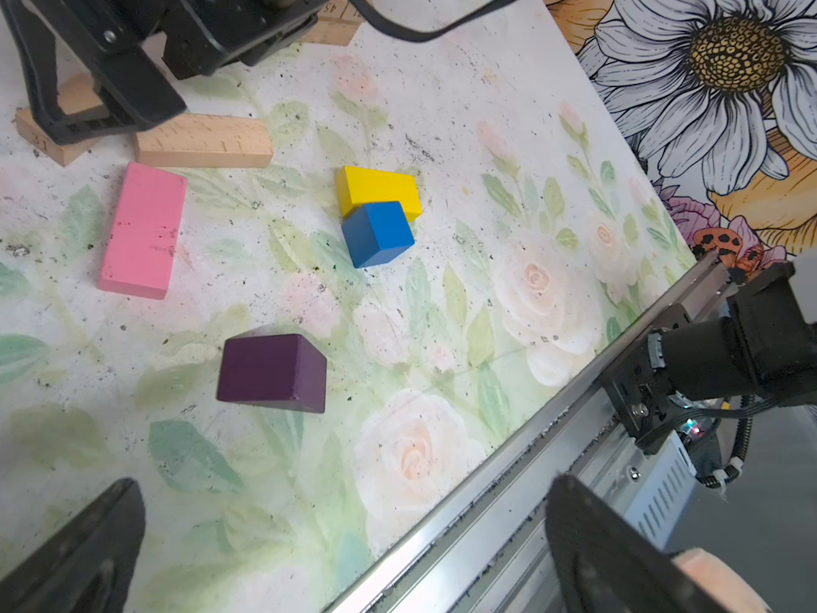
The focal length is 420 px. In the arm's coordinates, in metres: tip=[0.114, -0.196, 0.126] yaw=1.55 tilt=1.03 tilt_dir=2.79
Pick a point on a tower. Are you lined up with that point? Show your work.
Tower: at (339, 18)
Going straight down, the gripper lands at: (217, 502)
Error right in the picture ≈ 0.041 m
Error up in the picture ≈ 0.301 m
Picture right, in the arm's axes = (cos(yaw), sin(yaw)) = (cos(1.55), sin(1.55)) = (0.021, 1.000)
Picture up, in the arm's axes = (-sin(yaw), cos(yaw)) = (-1.000, 0.021)
Move = error right × picture right + error up × picture up = 0.041 × (0.021, 1.000) + 0.301 × (-1.000, 0.021) = (-0.300, 0.047) m
Target = tip + move = (0.114, -0.196) + (-0.300, 0.047) = (-0.186, -0.149) m
Distance to move = √((-0.300)² + 0.047²) = 0.304 m
Lined up (within 0.02 m)? 0.304 ≥ 0.02, so no
